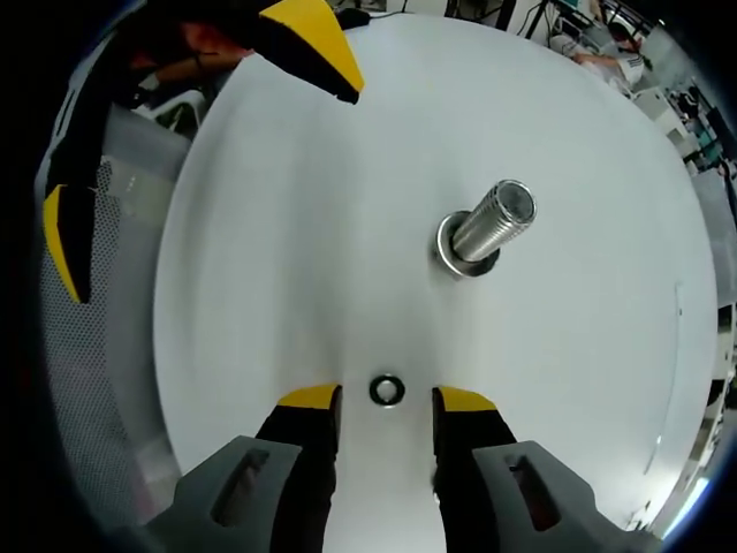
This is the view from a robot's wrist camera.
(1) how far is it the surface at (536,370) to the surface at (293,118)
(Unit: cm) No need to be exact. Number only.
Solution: 25
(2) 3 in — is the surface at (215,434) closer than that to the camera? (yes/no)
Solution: no
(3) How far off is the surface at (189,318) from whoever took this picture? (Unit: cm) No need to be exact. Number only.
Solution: 13
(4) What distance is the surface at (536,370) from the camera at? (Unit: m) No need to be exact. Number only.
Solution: 0.12
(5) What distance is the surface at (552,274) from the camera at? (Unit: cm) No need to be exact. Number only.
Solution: 13
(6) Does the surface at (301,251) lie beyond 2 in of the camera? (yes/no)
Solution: yes
